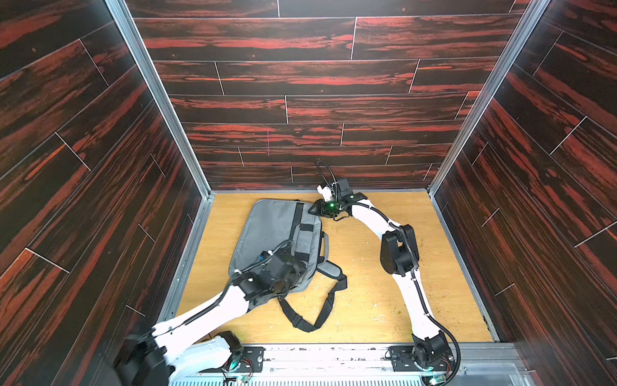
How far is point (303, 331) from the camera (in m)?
0.806
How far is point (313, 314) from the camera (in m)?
0.838
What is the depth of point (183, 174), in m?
1.073
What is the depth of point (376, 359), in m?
0.764
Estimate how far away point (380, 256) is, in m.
0.696
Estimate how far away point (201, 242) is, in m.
1.044
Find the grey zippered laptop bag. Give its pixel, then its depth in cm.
(259, 224), 103.2 cm
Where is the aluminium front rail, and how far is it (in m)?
(297, 364), 0.751 m
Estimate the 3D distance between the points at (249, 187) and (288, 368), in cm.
83.8
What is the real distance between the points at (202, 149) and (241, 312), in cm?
80.3
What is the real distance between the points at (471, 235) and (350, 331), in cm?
63.2
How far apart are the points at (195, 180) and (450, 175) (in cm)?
122.6
